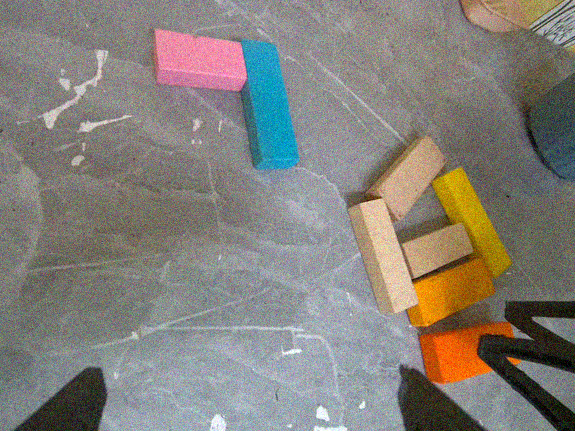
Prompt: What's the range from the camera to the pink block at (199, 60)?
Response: 19 cm

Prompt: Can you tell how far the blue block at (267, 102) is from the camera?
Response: 21 cm

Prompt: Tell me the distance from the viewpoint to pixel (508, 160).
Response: 37 cm

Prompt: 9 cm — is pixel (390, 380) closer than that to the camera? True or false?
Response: false

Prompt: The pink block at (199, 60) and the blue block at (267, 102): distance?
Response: 5 cm

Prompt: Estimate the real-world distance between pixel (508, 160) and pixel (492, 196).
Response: 6 cm

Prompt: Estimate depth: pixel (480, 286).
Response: 27 cm

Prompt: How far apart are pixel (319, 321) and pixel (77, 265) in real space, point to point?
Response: 15 cm

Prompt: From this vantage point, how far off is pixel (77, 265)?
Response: 14 cm

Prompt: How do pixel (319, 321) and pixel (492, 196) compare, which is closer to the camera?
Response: pixel (319, 321)

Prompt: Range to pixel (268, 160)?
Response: 20 cm

